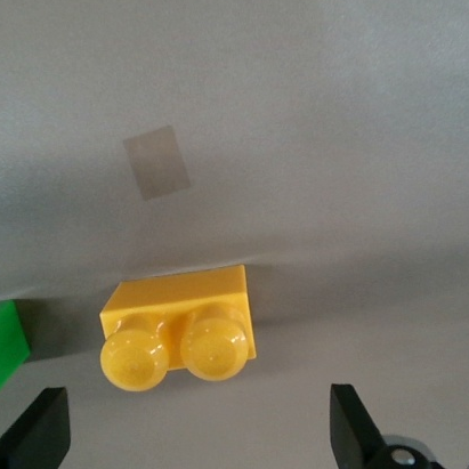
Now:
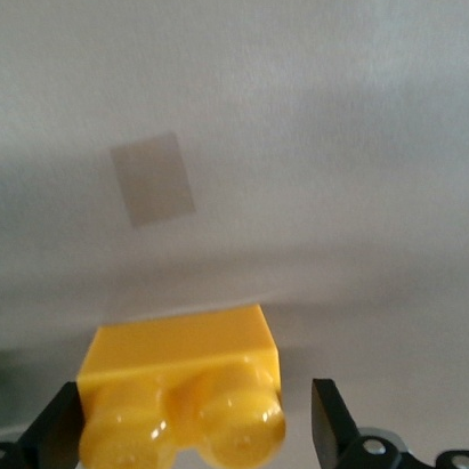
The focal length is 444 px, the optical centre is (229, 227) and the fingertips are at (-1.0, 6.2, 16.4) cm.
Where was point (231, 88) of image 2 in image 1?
[213, 89]
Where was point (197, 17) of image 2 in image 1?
[183, 34]
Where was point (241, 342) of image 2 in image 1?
[222, 289]
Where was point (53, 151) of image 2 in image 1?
[81, 144]
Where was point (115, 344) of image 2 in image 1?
[130, 292]
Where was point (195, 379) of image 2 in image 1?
[184, 314]
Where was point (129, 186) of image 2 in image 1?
[139, 168]
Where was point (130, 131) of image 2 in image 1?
[137, 126]
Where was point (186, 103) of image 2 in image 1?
[178, 102]
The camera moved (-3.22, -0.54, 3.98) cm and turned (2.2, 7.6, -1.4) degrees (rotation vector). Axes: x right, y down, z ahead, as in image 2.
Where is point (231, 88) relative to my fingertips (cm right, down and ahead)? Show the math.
In image 1: (213, 89)
Lens distortion: small
Without the rotation = (213, 89) rotated by (-2.2, -7.6, 1.4) degrees = (157, 105)
Disparity in x = 157 - 231 = -74 px
Pixels from centre = 157 - 229 = -72 px
Depth = (focal length * move right - pixels from centre * move ahead) / disparity = (444 * (-3.22) - (-72) * 3.98) / (-74) = (-1429.68 - (-286.56)) / (-74) = -1143.12 / (-74) = 15.4 cm
Right of the camera = (x - centre x) * depth / focal length = (231 - 229) * 15.4 / 444 = 0.1 cm
Down from the camera = (y - centre y) * depth / focal length = (88 - 227) * 15.4 / 444 = -4.8 cm
Offset = (right, down, depth) - fingertips = (0.1, -4.8, 15.4) - (-1.0, 6.2, 16.4) = (1.1, -11.0, -1.0) cm
Would closing now pinch that exact spot? no
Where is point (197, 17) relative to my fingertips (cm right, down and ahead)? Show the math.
In image 1: (183, 34)
Lens distortion: small
Without the rotation = (183, 34) rotated by (-2.2, -7.6, 1.4) degrees = (128, 48)
Disparity in x = 128 - 197 = -69 px
Pixels from centre = 128 - 229 = -101 px
Depth = (focal length * move right - pixels from centre * move ahead) / disparity = (444 * (-3.22) - (-101) * 3.98) / (-69) = (-1429.68 - (-401.98)) / (-69) = -1027.7 / (-69) = 14.9 cm
Right of the camera = (x - centre x) * depth / focal length = (197 - 229) * 14.9 / 444 = -1.1 cm
Down from the camera = (y - centre y) * depth / focal length = (17 - 227) * 14.9 / 444 = -7.0 cm
Offset = (right, down, depth) - fingertips = (-1.1, -7.0, 14.9) - (-1.0, 6.2, 16.4) = (-0.1, -13.2, -1.5) cm
Would closing now pinch that exact spot? no
